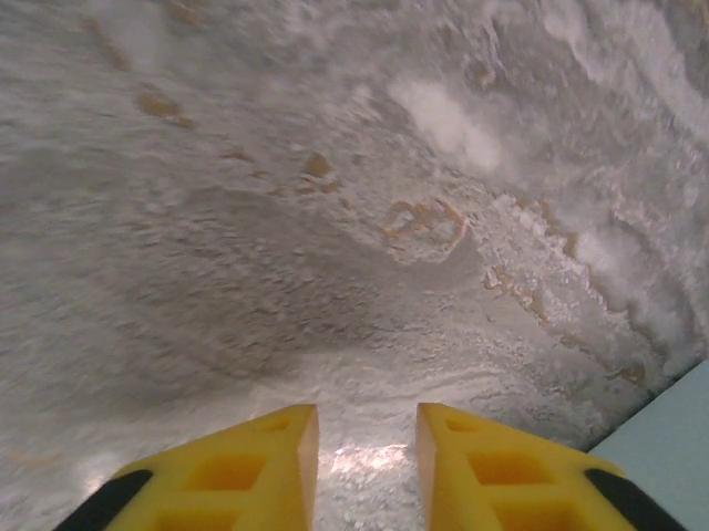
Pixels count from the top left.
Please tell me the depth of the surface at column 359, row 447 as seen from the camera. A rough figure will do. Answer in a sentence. Along the camera's viewing axis, the surface at column 359, row 447 is 12 cm out.
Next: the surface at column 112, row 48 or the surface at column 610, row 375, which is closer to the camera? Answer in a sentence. Measured from the camera, the closer of the surface at column 112, row 48 and the surface at column 610, row 375 is the surface at column 112, row 48.
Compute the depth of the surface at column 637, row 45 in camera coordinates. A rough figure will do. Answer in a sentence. The depth of the surface at column 637, row 45 is 11 cm.
